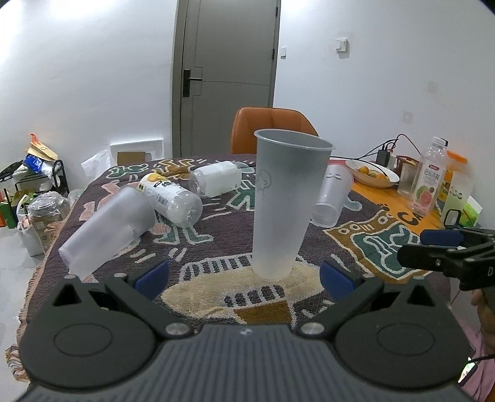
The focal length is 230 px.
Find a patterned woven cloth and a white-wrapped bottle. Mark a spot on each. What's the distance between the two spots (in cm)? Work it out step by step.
Patterned woven cloth: pixel (213, 284), depth ≈ 27.7 cm
White-wrapped bottle: pixel (176, 203), depth ≈ 35.5 cm
Gap in the image plane ≈ 12.5 cm
Depth gap = 35.5 - 27.7 = 7.8 cm
Distance = sqrt(gap in the image plane^2 + depth gap^2) = sqrt(12.5^2 + 7.8^2) = 14.7 cm
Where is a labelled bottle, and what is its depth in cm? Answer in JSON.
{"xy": [432, 168], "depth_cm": 44.7}
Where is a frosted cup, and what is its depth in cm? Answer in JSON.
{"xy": [291, 159], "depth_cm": 20.2}
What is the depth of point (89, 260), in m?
0.251
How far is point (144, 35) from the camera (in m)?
1.252
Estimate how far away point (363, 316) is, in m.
0.059
